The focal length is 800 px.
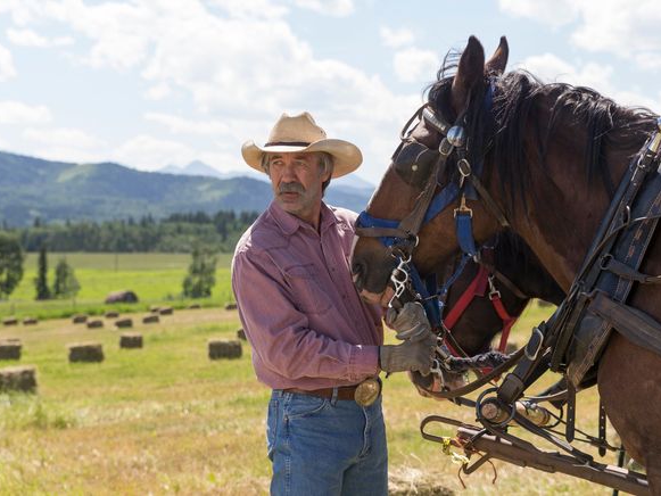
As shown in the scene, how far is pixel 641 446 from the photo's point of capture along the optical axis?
296 centimetres

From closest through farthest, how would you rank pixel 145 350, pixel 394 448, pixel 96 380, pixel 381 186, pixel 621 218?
pixel 621 218, pixel 381 186, pixel 394 448, pixel 96 380, pixel 145 350

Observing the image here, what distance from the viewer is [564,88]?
3495 millimetres

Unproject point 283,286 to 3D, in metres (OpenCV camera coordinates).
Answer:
(-0.24, 0.19, 4.08)

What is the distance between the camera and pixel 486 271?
4537mm

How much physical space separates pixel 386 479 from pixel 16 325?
4591 centimetres

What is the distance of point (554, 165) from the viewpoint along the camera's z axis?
11.1 ft

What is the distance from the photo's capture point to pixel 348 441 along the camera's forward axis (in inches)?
161

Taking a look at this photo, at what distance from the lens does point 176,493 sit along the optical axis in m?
6.98

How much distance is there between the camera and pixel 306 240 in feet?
14.1

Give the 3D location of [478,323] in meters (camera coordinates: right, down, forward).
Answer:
(0.84, 0.43, 4.56)

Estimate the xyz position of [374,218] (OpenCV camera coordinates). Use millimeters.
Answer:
(209, -136, 3776)

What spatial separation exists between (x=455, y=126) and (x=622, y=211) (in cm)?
80

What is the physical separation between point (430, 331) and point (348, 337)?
530 mm

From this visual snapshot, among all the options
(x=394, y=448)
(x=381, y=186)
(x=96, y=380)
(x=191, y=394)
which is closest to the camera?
(x=381, y=186)

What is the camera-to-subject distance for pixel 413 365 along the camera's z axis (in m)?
3.80

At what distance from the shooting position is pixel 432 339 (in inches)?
152

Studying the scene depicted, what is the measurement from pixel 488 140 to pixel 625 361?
1091mm

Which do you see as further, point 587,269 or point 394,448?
point 394,448

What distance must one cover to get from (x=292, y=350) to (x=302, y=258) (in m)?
0.55

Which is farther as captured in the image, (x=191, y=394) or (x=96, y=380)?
(x=96, y=380)

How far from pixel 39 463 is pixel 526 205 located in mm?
6368

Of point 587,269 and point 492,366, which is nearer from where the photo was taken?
point 587,269
